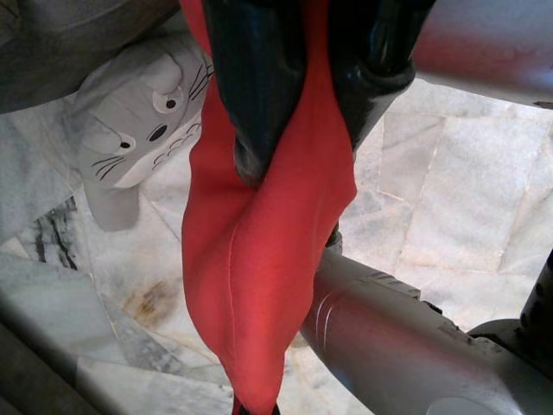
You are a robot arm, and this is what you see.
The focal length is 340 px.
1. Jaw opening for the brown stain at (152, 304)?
0.094m.
